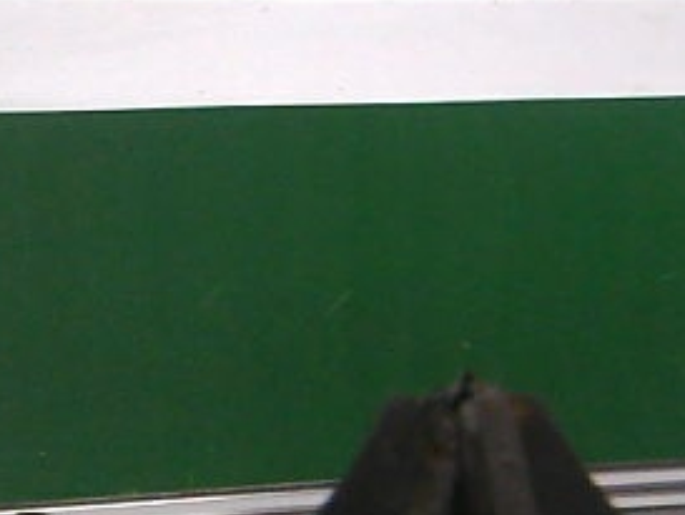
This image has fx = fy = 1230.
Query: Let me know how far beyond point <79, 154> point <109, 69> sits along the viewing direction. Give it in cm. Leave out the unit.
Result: 12.8
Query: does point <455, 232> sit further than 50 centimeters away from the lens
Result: No.
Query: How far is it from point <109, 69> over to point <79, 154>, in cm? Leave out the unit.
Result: 13.7
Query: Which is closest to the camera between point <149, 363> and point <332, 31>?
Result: point <149, 363>
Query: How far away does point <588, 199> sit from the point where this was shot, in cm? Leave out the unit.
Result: 39.8
